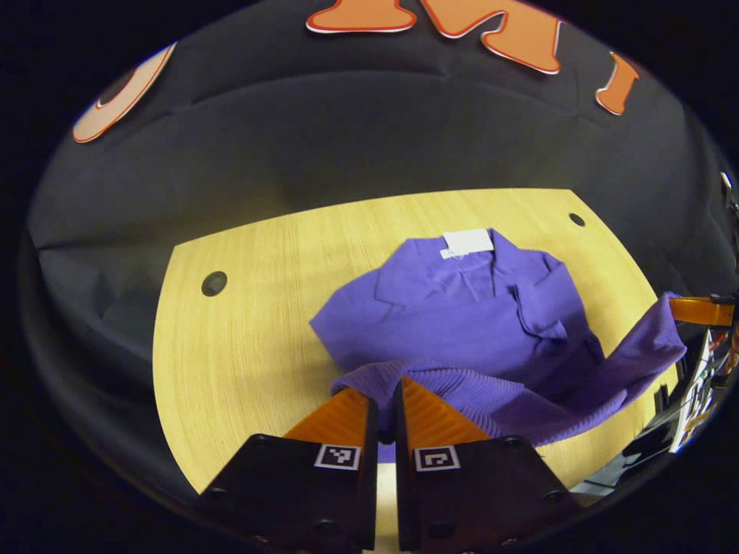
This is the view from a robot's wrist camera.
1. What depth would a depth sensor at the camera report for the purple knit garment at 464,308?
roughly 341mm
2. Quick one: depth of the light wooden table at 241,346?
roughly 327mm
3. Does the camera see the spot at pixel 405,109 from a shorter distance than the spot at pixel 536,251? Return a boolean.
true
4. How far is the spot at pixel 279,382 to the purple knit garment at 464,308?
roughly 292mm
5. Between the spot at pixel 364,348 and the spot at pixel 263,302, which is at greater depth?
the spot at pixel 263,302
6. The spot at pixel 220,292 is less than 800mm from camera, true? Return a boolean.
true
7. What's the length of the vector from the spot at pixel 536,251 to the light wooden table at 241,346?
roughly 556mm
